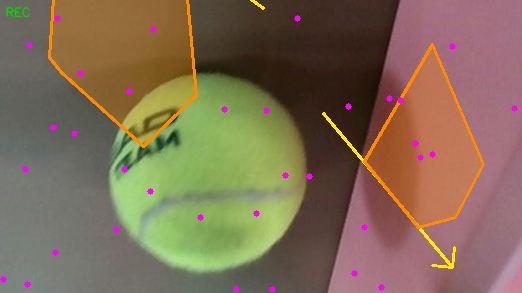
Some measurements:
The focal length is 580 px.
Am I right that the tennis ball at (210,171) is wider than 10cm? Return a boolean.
false

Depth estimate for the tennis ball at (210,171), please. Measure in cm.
16.7cm

